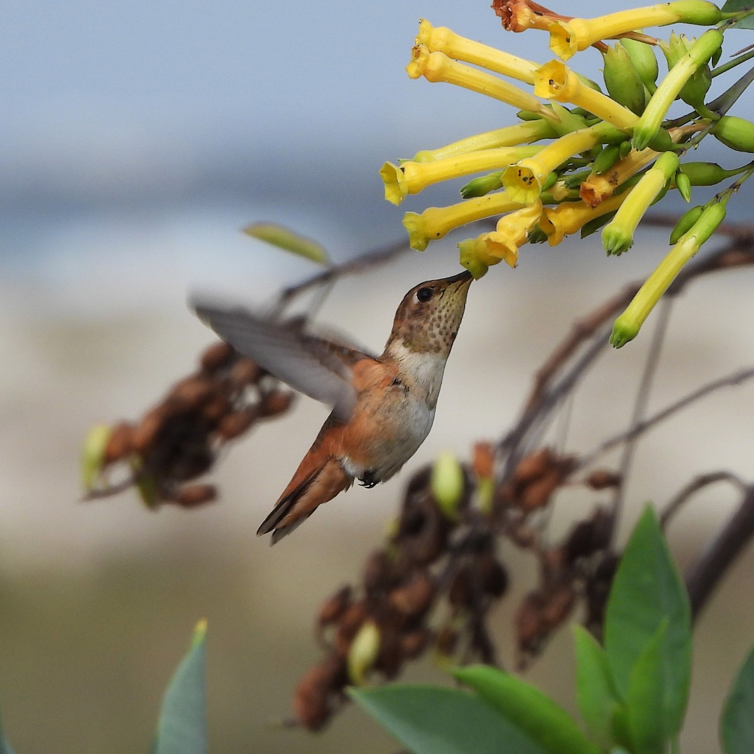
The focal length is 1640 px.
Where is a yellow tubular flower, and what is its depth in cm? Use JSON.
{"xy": [445, 169], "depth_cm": 35.9}
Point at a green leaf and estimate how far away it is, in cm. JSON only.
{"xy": [645, 614], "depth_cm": 41.4}
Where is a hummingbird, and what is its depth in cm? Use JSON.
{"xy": [354, 391], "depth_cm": 42.9}
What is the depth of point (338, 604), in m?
0.550
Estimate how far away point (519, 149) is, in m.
0.356
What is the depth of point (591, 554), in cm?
53.5
